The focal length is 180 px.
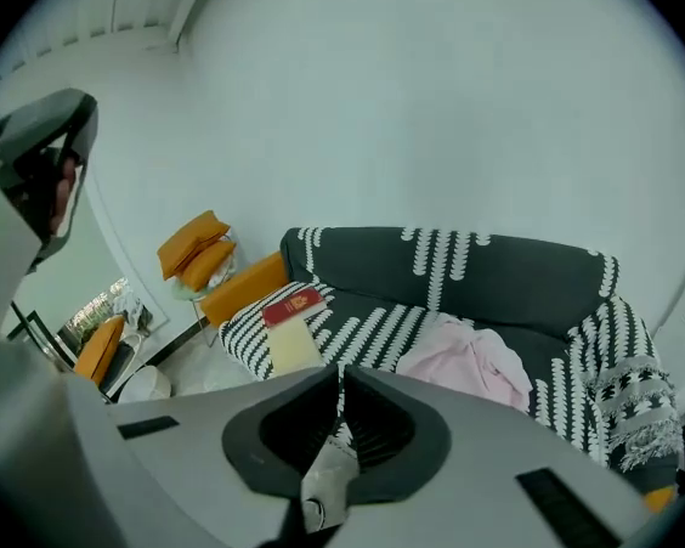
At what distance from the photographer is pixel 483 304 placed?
1.788ft

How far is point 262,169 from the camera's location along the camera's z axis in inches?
38.70

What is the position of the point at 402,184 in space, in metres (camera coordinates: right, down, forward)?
(0.220, -0.329, 0.615)

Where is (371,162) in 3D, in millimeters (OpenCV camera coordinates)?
(110, -428, 636)

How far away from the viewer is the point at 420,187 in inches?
23.01

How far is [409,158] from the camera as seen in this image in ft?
1.810

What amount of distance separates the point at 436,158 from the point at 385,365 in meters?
0.683

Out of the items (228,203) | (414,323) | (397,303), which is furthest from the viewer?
(228,203)

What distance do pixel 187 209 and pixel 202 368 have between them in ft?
4.332

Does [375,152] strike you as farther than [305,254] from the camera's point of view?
No

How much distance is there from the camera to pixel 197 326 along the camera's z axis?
4.709ft

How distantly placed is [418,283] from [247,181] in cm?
126.8

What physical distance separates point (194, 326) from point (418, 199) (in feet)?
6.579

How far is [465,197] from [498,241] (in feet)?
0.585

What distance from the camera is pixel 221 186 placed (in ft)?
4.454

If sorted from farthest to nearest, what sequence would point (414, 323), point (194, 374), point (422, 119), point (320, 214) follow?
point (194, 374) → point (320, 214) → point (414, 323) → point (422, 119)

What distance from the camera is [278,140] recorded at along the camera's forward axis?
2.651 ft

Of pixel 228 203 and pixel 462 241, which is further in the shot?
pixel 228 203

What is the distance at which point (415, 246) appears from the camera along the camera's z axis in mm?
647

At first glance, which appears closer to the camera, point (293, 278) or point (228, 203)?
point (293, 278)

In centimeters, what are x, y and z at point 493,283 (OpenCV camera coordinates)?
(50.2, 3.2, 51.0)

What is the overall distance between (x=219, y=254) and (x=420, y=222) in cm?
115.8

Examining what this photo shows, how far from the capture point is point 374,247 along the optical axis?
75.4 cm
